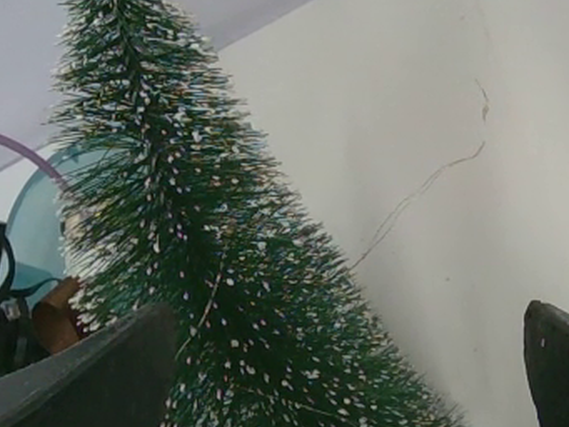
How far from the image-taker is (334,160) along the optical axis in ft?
2.058

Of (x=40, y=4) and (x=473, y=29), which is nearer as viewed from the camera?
(x=473, y=29)

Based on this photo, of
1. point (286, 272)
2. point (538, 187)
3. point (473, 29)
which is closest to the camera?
point (286, 272)

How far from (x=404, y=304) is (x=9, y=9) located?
58.0cm

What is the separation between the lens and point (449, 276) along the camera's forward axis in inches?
19.75

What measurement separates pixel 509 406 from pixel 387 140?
0.269 metres

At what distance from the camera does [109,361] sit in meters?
0.113

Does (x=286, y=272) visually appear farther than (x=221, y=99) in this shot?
Yes

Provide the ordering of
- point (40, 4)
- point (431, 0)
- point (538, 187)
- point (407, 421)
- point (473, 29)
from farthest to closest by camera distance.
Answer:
point (40, 4) > point (431, 0) > point (473, 29) > point (538, 187) > point (407, 421)

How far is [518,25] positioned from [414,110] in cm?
12.0

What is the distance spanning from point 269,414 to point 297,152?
1.477 feet

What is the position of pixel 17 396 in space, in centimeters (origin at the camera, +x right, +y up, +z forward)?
(-3.7, -2.6, 9.4)

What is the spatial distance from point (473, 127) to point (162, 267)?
0.409 m

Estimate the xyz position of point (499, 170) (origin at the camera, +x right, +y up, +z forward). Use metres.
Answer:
(0.176, 0.035, 0.521)

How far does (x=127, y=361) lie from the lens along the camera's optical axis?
0.400 feet

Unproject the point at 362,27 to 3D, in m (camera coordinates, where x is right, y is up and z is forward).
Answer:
(0.084, 0.196, 0.693)

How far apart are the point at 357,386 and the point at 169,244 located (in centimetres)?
9.5

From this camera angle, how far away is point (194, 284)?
8.40 inches

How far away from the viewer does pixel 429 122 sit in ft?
1.919

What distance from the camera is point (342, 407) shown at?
0.796ft

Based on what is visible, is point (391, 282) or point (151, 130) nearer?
point (151, 130)

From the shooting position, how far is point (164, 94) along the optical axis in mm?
196

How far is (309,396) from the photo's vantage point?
0.234 meters
